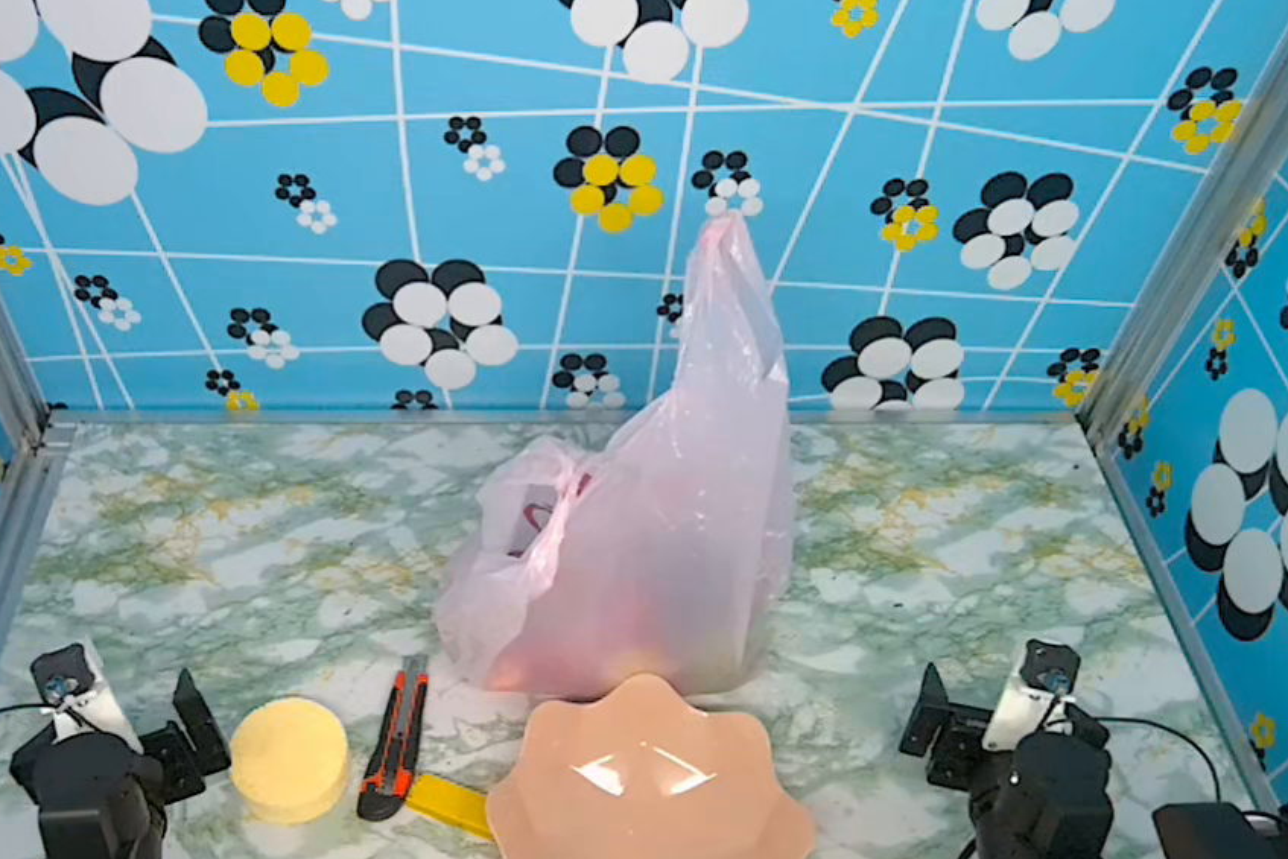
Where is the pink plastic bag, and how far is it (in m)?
(647, 552), 0.901 m
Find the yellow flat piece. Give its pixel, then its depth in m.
(441, 800), 0.938 m
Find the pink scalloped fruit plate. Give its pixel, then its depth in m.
(644, 830), 0.927 m
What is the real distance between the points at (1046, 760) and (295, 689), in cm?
61.4
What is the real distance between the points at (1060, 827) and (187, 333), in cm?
92.2
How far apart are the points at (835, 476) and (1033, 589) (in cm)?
22.1
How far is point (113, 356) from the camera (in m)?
1.216
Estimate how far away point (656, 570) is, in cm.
90.8
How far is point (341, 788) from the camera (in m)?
0.944
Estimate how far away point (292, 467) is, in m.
1.192
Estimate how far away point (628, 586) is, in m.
0.909
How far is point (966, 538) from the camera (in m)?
1.122
